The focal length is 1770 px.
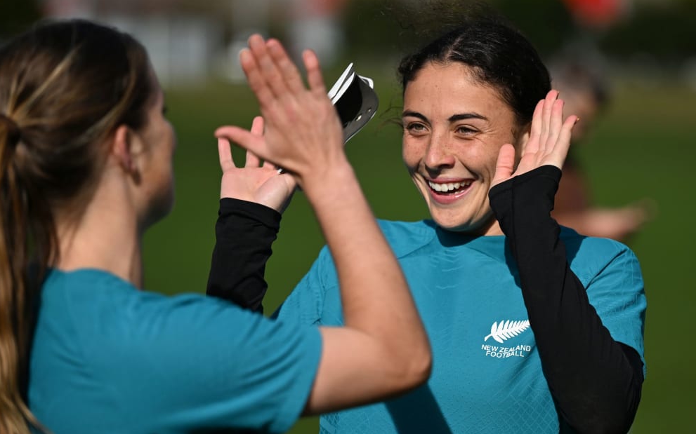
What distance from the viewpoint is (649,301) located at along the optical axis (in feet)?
66.3

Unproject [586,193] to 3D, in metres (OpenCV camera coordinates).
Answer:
(1.61, -0.16, 11.94)

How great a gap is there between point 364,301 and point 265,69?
56cm

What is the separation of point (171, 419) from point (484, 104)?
238 centimetres

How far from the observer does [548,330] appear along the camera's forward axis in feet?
15.4

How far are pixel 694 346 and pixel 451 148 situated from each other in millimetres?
11311

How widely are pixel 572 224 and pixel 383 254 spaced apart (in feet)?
23.9

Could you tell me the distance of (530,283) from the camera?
15.6 feet

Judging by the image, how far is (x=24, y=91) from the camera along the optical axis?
3.91 m

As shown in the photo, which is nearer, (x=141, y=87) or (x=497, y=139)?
(x=141, y=87)

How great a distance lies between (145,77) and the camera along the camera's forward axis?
4.19 m

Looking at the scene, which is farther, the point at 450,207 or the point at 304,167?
the point at 450,207

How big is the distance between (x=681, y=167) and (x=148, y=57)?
40.9m

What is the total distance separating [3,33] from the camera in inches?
264

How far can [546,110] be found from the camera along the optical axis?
17.3 feet

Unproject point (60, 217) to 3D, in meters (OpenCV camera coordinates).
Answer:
(-0.66, 0.00, 4.06)

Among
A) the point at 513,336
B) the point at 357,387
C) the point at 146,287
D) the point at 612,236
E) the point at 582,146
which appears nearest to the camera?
the point at 357,387

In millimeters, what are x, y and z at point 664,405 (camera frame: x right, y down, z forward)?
(2470, 1477, 13865)

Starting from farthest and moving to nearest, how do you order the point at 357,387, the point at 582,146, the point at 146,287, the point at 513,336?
the point at 582,146, the point at 146,287, the point at 513,336, the point at 357,387

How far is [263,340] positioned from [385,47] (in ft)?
11.1

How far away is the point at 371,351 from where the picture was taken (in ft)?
12.7

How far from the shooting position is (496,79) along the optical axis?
233 inches

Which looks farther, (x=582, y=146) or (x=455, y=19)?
(x=582, y=146)
